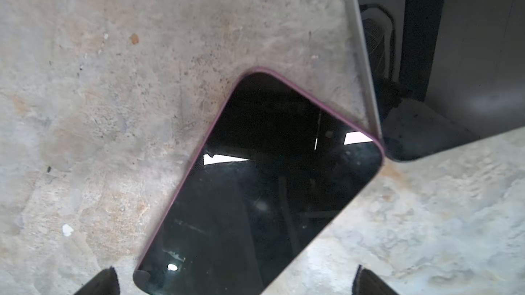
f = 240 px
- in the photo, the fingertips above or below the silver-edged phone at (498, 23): below
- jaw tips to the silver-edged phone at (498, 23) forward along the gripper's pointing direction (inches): 1.0
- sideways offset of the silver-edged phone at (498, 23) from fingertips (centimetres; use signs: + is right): 9.0
